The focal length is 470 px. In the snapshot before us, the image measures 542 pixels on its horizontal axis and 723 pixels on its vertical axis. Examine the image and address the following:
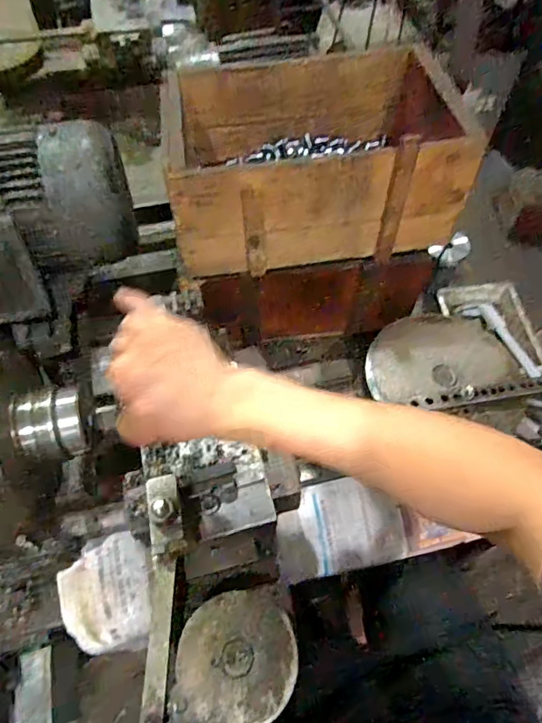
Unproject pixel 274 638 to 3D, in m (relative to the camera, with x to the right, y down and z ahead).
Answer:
(0.003, 0.233, 0.400)

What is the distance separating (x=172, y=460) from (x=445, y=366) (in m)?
0.352

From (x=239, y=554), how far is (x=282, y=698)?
0.120m

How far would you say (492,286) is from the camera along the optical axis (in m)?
0.782

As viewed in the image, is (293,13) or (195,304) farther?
(293,13)

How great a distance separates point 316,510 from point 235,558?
0.170 metres

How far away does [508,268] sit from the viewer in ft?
7.072

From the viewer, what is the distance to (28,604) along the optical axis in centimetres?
57.9

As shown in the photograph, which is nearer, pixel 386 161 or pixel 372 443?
pixel 372 443

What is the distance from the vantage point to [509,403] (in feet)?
1.827

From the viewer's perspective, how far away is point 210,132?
70.3 centimetres

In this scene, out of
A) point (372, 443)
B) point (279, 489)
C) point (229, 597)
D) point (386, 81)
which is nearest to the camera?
point (372, 443)

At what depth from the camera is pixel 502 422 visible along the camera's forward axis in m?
0.547

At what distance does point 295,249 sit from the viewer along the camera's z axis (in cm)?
60.4

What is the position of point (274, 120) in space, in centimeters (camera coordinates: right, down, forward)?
(0.5, -35.6, 69.9)

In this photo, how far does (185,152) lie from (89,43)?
2.077ft

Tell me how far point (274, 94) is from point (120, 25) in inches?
23.12

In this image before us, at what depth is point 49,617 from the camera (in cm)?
57.4

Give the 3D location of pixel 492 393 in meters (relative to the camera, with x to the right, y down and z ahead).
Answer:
(0.261, 0.037, 0.558)

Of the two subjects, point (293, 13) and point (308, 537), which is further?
point (293, 13)

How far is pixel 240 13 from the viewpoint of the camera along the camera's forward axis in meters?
1.093

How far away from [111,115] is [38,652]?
111.7 centimetres

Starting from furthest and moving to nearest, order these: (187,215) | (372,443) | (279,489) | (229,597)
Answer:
(187,215) > (279,489) > (229,597) > (372,443)
